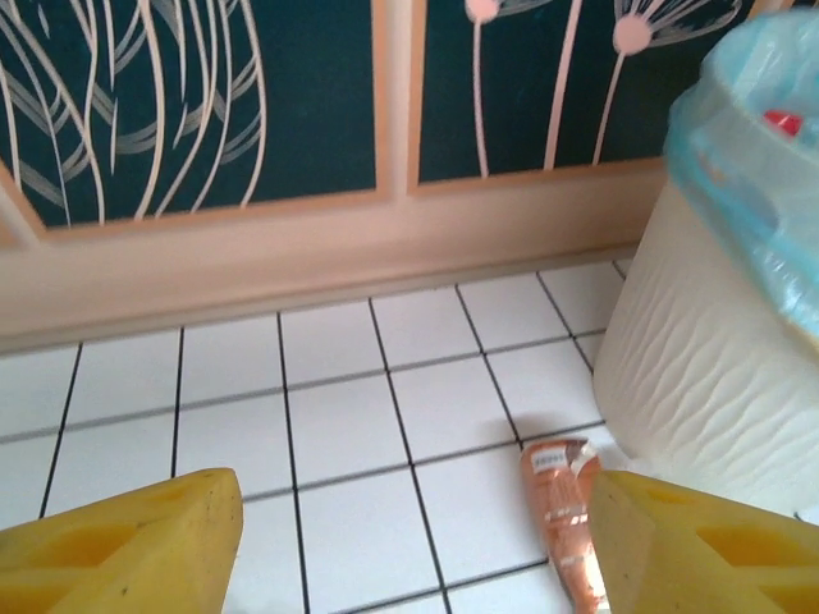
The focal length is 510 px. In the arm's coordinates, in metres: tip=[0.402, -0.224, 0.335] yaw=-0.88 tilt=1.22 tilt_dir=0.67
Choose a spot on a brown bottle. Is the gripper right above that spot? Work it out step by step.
Brown bottle: pixel (563, 512)
Going straight down, the gripper lands: below the image
Error right in the image ≈ 0.122 m
Error up in the image ≈ 0.103 m
Image right, in the arm's axes = (cos(yaw), sin(yaw)) = (cos(-0.88), sin(-0.88)) = (0.637, -0.771)
Image up, in the arm's axes = (-sin(yaw), cos(yaw)) = (0.771, 0.637)
Move = error right × image right + error up × image up = 0.122 × (0.637, -0.771) + 0.103 × (0.771, 0.637) = (0.157, -0.028) m
Target = tip + move = (0.402, -0.224) + (0.157, -0.028) = (0.559, -0.252) m
Distance to move = √(0.157² + (-0.028)²) = 0.159 m
Lined up (within 0.02 m)? 0.159 ≥ 0.02, so no
